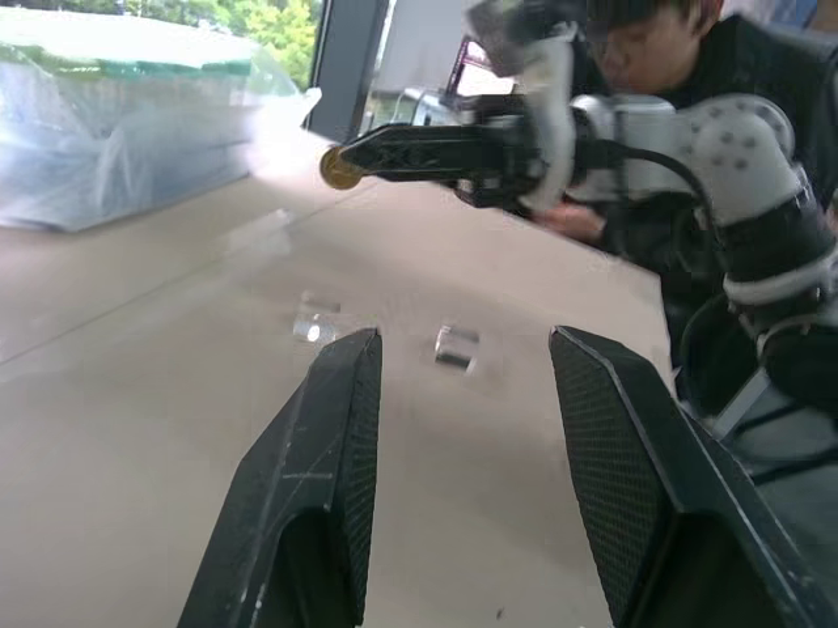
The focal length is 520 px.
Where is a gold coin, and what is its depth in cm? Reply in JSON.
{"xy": [338, 173], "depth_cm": 26.7}
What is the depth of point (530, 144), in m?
0.26
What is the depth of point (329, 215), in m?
0.50
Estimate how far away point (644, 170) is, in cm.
27.1
